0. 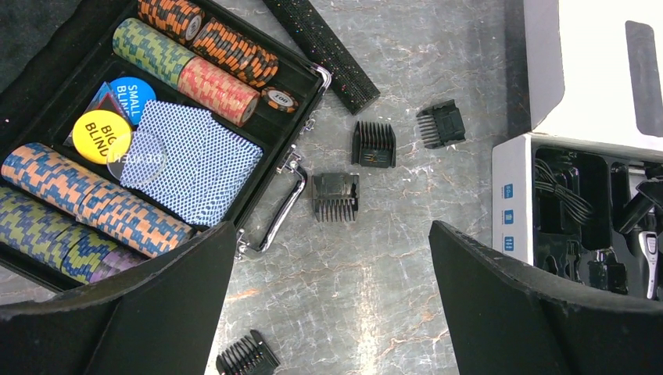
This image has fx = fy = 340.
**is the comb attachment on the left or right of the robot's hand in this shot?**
right

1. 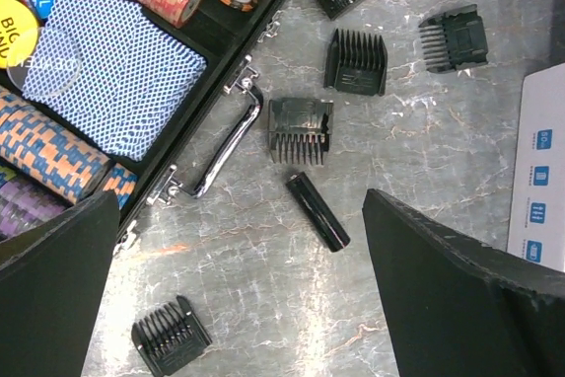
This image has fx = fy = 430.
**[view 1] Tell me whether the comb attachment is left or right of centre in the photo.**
right

